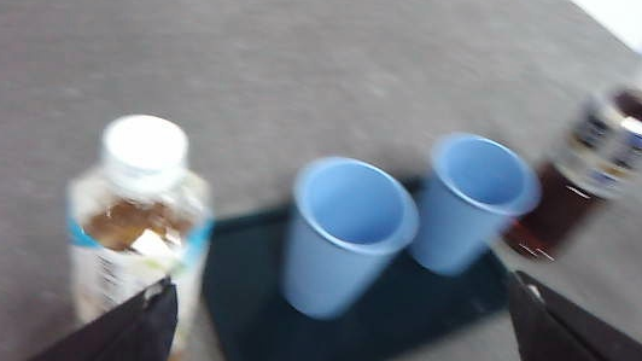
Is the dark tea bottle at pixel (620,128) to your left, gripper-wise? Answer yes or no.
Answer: No
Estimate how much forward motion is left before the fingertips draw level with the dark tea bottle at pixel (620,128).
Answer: 11.8 inches
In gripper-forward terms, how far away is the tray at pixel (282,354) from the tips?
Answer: 8.6 inches
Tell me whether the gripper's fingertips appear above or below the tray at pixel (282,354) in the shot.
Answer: Above
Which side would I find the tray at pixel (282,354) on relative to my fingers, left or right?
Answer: Left
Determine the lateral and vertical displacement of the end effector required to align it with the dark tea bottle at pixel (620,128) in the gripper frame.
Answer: Right by 8.3 inches and down by 2.2 inches
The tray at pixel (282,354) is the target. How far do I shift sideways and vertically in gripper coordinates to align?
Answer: Left by 1.8 inches and down by 8.0 inches
